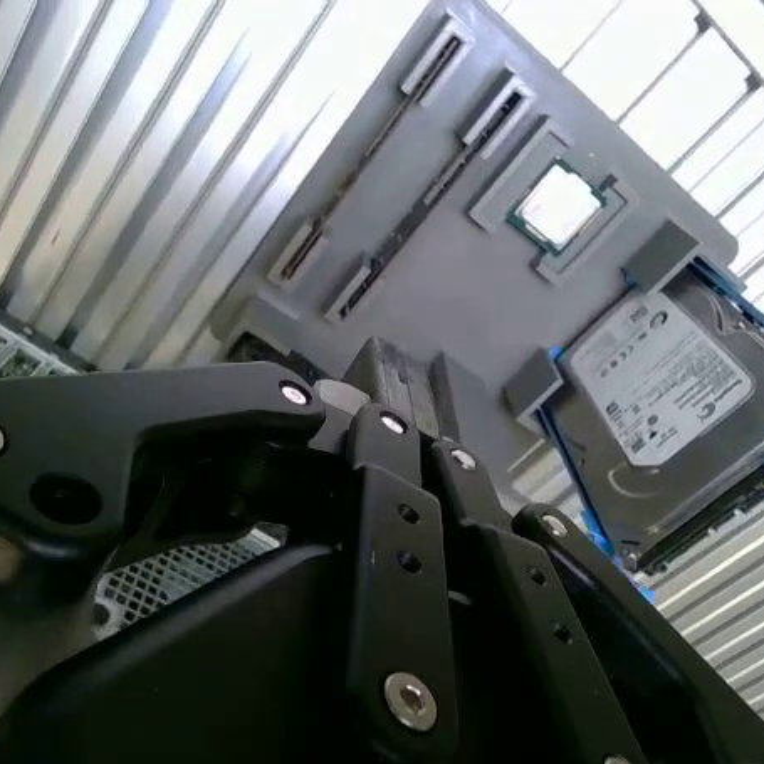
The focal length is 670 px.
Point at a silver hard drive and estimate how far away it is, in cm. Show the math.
Position in the image: (679, 402)
Endpoints: (589, 501), (756, 326)
Size in pixels = sqrt((756 - 589)**2 + (501 - 326)**2) = 242 px
Actual size ~ 10.1 cm
Depth = focal length * actual size / size in pixels = 670 * 10.1 / 242 = 28.0 cm
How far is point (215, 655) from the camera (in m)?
0.07
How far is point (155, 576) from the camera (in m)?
0.32
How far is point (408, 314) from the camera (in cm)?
36.9
